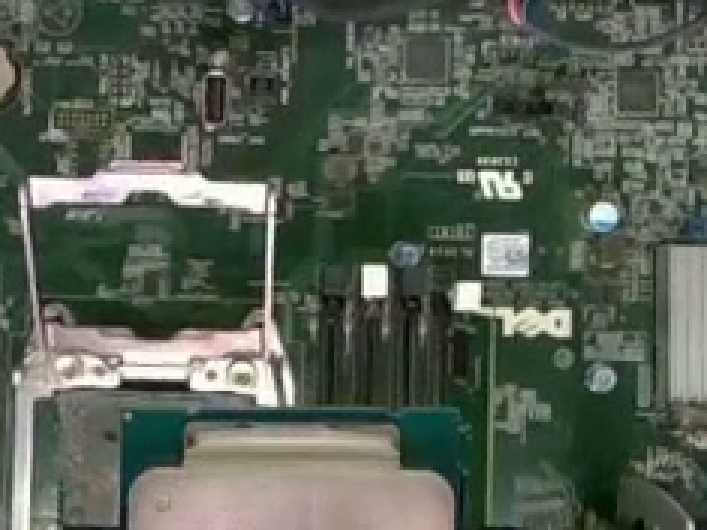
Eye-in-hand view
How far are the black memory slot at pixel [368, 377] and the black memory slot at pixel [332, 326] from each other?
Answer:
They're about 0.017 m apart.
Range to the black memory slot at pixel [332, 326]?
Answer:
It's 0.319 m away.
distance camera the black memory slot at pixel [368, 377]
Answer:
Approximately 0.319 m.
